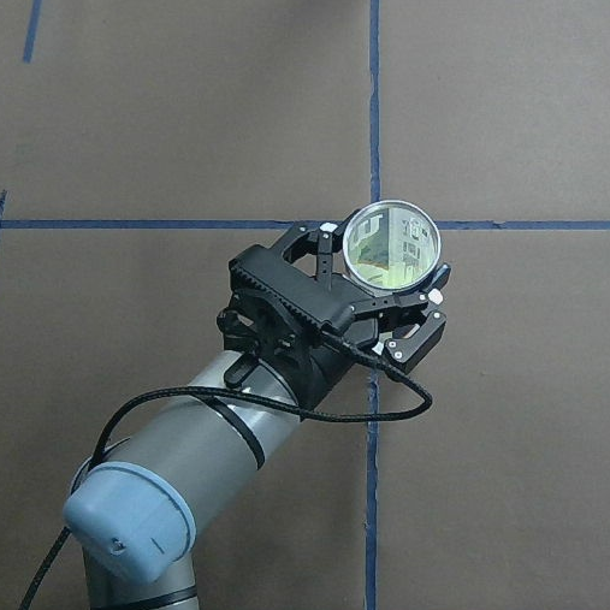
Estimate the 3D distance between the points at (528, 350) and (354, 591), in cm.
28.9
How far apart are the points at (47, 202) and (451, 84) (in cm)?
46.6
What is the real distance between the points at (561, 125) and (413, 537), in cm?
48.0
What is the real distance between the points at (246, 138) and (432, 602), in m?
0.527
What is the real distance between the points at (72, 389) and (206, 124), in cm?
32.6
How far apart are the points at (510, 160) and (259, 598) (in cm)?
52.4
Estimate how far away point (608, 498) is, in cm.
79.5
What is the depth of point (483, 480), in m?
0.799
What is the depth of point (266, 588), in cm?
76.5
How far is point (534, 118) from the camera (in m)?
0.944
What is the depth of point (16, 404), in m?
0.823
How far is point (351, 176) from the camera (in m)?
0.920
